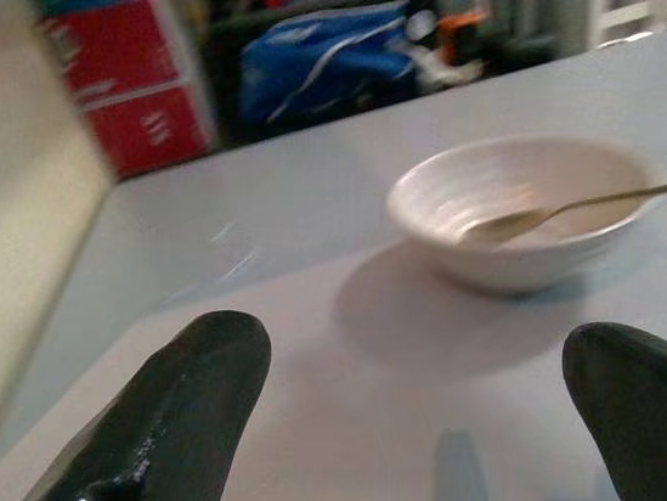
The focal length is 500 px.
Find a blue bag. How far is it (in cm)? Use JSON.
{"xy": [320, 57], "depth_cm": 75.8}
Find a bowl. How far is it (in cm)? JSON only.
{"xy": [474, 183], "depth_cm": 36.8}
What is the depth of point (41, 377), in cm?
34.2
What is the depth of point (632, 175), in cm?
30.2
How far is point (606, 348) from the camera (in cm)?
8.7
